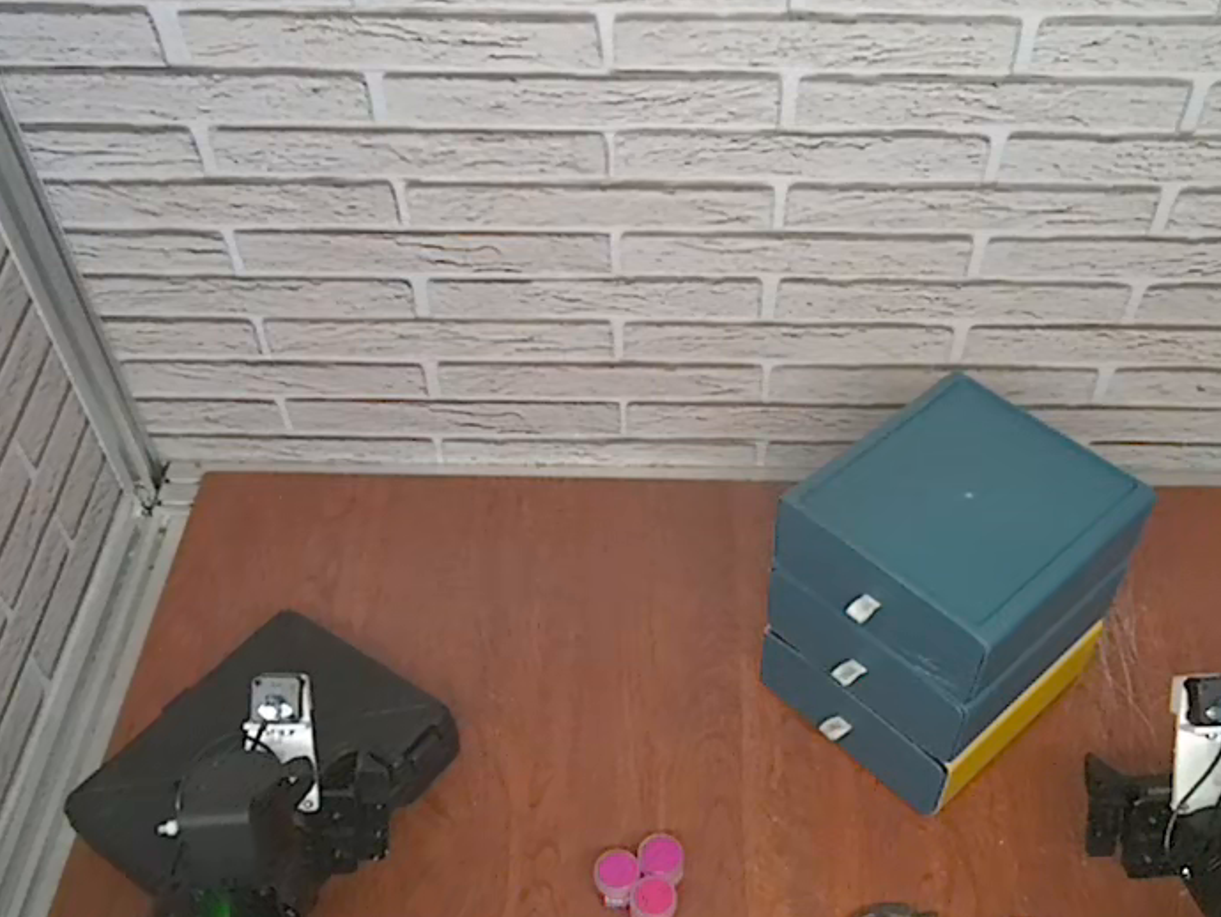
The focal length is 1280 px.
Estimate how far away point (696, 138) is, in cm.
100.3
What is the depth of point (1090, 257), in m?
1.087
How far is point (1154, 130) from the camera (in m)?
0.994
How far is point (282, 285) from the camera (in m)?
1.107
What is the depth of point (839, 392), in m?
1.198
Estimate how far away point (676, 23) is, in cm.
93.1
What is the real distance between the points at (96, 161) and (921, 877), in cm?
85.1
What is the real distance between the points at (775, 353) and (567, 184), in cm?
24.4
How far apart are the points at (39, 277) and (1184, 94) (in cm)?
92.4
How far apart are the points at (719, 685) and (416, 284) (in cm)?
43.5
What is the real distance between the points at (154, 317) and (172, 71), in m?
0.243
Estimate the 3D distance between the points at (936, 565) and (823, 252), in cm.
35.7
